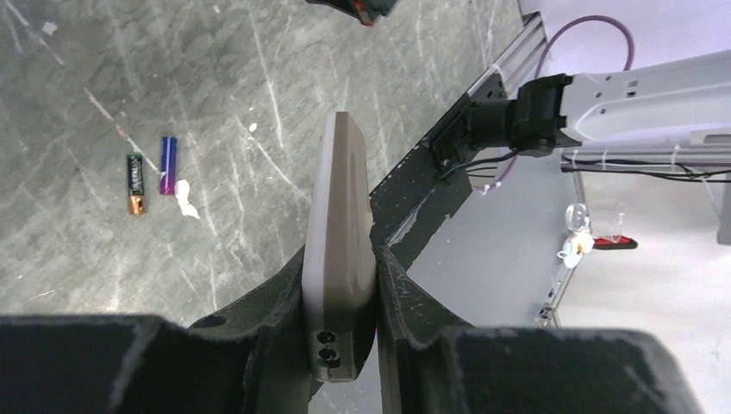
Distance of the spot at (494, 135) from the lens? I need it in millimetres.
491 millimetres
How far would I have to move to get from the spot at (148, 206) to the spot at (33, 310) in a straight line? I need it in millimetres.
93 millimetres
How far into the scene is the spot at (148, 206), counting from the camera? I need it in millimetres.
274 millimetres
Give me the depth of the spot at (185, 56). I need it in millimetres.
281 millimetres
